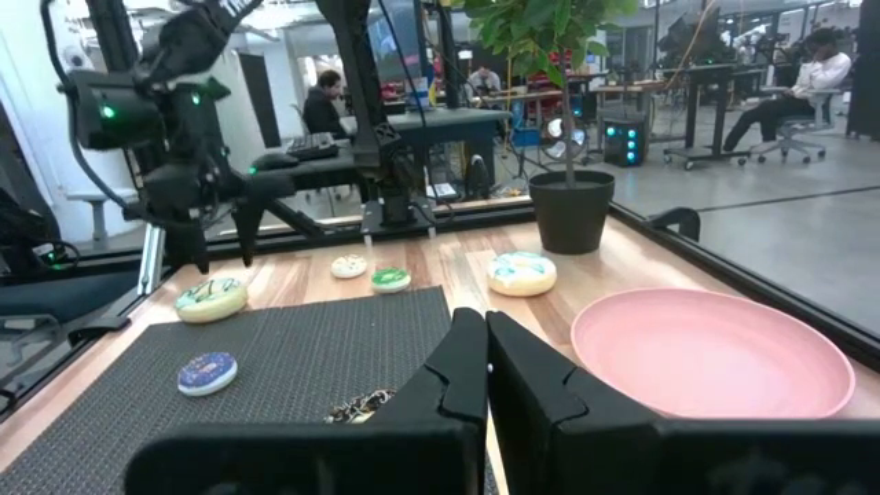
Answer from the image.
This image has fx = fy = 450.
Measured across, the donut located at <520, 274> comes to 7.9 cm.
